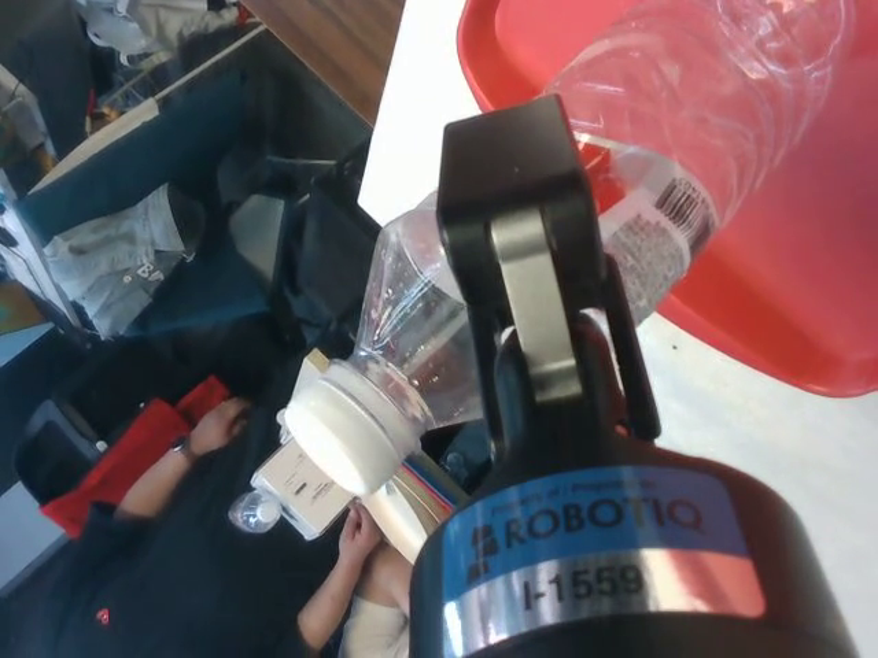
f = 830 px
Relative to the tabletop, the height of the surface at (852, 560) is 0.000 meters.
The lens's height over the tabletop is 0.275 meters.
